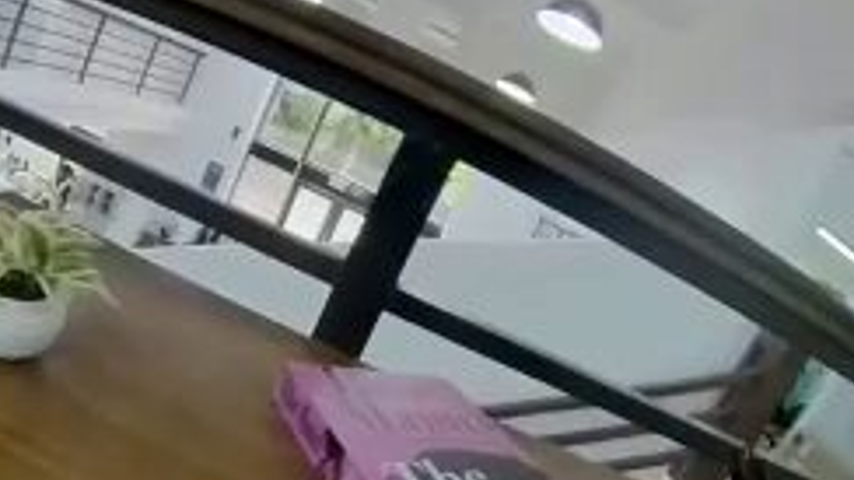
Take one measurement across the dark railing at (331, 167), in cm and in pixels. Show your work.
Real size ≈ 25.1 cm
Edges: (283, 261), (395, 43)
Size in pixels = sqrt((395 - 283)^2 + (261 - 43)^2) = 245 px
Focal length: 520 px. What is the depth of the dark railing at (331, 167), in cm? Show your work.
Distance = focal length * real size / size in pixels = 520 * 25.1 / 245 = 53.3 cm
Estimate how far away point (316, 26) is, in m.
0.459
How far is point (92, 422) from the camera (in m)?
0.248
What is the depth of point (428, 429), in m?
0.364
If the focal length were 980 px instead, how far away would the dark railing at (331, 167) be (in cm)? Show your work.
Distance = focal length * real size / size in pixels = 980 * 25.1 / 245 = 100.4 cm
